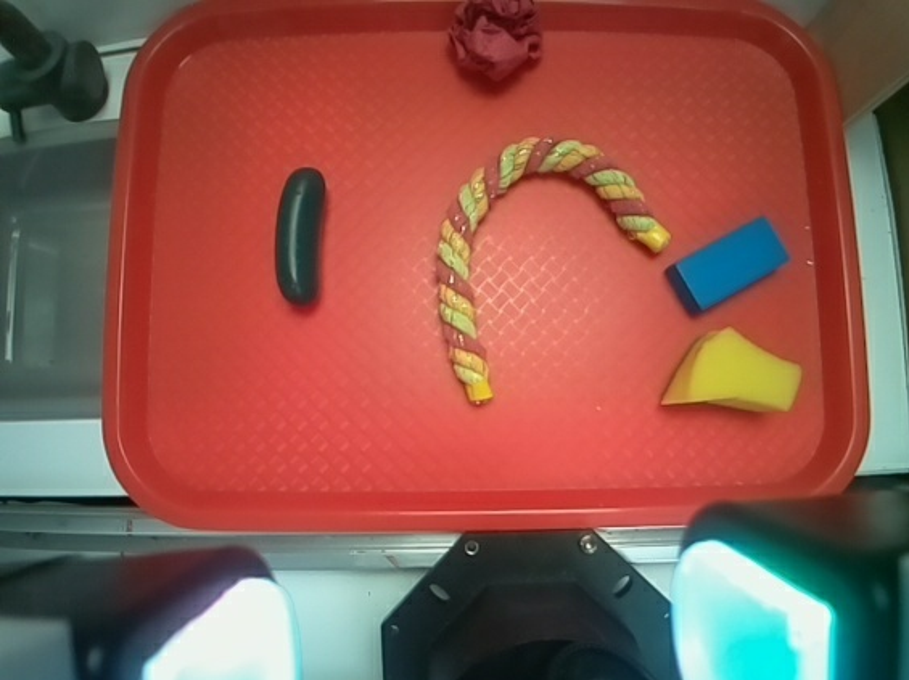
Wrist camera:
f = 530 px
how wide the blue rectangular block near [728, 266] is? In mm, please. 31
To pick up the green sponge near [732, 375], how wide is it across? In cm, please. 3.9
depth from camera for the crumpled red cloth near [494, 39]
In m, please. 0.273
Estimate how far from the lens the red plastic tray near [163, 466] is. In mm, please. 284
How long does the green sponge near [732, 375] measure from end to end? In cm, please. 6.4
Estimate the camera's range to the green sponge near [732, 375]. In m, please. 0.270
